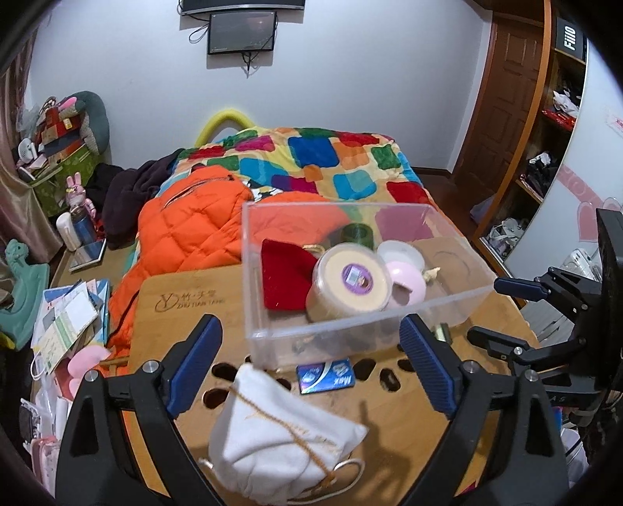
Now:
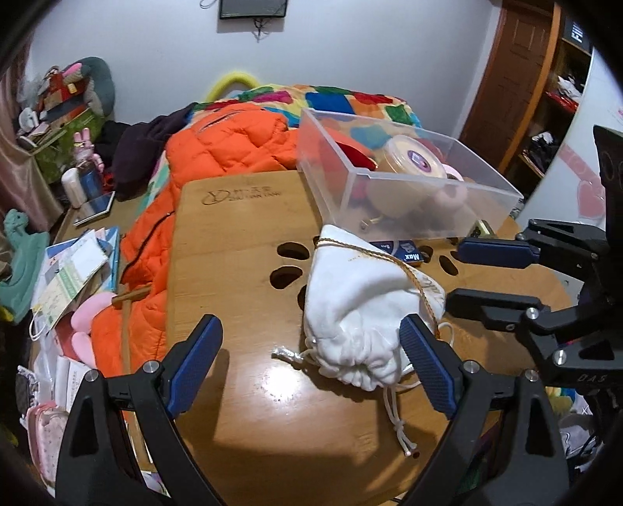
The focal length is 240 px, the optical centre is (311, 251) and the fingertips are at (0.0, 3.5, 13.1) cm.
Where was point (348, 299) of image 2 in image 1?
[236, 453]
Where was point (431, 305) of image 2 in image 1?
[322, 459]
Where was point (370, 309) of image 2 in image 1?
[265, 455]
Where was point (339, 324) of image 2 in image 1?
[232, 466]
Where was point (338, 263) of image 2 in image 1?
[236, 418]
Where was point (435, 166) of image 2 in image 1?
[380, 278]
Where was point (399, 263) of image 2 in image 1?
[288, 427]
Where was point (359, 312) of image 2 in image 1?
[254, 456]
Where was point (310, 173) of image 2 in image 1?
[248, 284]
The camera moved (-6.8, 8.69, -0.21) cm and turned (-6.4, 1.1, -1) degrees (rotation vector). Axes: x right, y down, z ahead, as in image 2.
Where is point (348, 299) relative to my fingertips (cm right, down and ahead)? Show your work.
Same point in image 1: (236, 453)
Lens distortion: too large to triangulate
Estimated depth ≈ 11.6 cm
Right of the camera = (x - centre x) × depth / focal length = (348 - 311) × 11.6 / 240 = 1.8 cm
Down from the camera = (y - centre y) × depth / focal length = (299 - 251) × 11.6 / 240 = 2.3 cm
From the fingertips = (right, down, depth) - fingertips = (1.8, 2.3, 11.6) - (0.0, 3.5, 13.1) = (1.8, -1.2, -1.5) cm
If I closed now, would that point be between the fingertips? maybe
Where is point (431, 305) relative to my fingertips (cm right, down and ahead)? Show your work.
Same point in image 1: (322, 459)
Lens distortion: too large to triangulate
Estimated depth ≈ 12.5 cm
Right of the camera ≈ 7.0 cm
Down from the camera ≈ 3.2 cm
From the fingertips = (right, down, depth) - fingertips = (7.0, 3.2, 12.5) - (0.0, 3.5, 13.1) = (7.0, -0.3, -0.6) cm
If I closed now, would that point be between the fingertips? no
